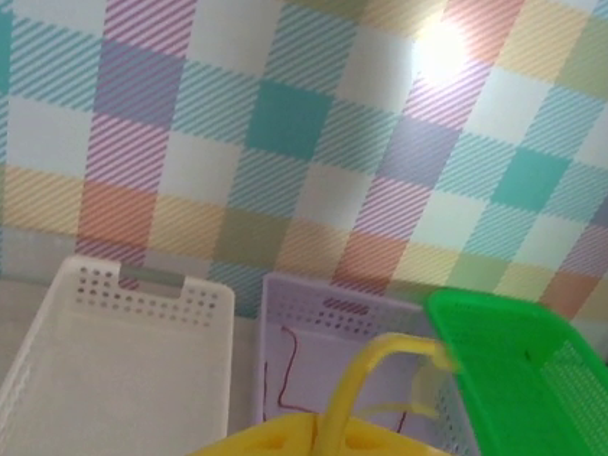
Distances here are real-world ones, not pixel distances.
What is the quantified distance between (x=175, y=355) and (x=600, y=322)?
713mm

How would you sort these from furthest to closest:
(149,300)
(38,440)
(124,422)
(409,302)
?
(409,302), (149,300), (124,422), (38,440)

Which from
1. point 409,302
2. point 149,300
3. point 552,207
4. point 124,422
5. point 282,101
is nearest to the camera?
point 124,422

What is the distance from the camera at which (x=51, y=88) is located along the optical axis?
620 millimetres

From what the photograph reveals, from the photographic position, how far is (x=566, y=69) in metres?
0.690

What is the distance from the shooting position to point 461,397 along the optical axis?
0.682 metres

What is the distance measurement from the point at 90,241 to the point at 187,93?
24.0 centimetres

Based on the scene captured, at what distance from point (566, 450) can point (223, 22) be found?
71.6cm

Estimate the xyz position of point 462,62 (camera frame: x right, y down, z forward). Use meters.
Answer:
(0.188, -0.195, 0.667)

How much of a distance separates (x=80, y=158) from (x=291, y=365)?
1.222 ft

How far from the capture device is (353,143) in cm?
70.7

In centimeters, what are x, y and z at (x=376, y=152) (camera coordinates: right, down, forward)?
(9.1, -9.6, 71.8)

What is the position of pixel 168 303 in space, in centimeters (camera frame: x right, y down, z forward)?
(-17.3, 9.7, 72.4)

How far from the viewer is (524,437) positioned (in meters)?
0.774

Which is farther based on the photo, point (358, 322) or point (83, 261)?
point (358, 322)

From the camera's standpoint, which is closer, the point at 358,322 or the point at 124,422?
the point at 124,422

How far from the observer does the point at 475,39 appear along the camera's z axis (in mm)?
653

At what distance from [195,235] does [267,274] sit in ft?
0.363

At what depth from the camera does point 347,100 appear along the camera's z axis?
0.673 meters

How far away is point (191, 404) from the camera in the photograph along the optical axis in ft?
2.150

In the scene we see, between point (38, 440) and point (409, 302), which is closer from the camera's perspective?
point (38, 440)

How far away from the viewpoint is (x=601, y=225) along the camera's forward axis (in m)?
0.838

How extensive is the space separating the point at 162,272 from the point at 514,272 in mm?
524
